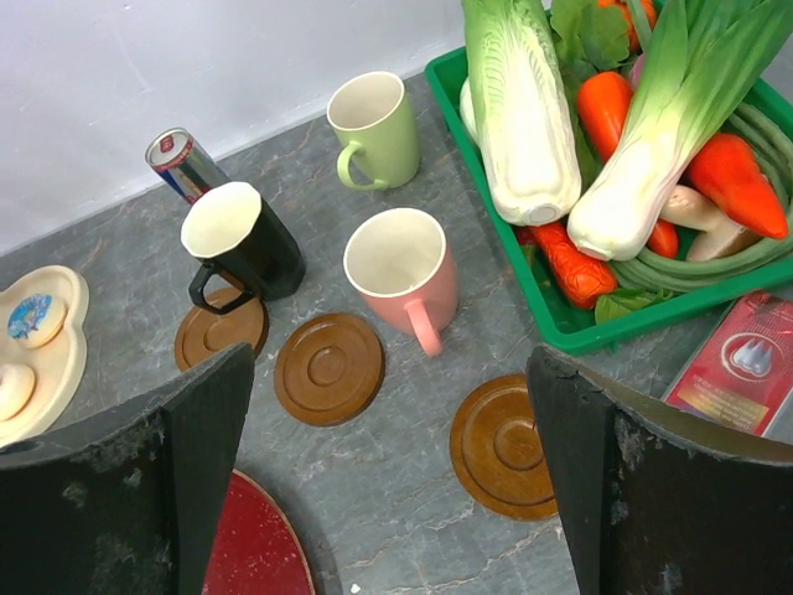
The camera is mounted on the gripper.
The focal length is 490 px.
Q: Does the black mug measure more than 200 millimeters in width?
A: no
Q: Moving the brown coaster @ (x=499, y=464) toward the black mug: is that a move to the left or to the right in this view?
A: left
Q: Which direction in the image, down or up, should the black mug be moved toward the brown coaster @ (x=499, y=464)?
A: down
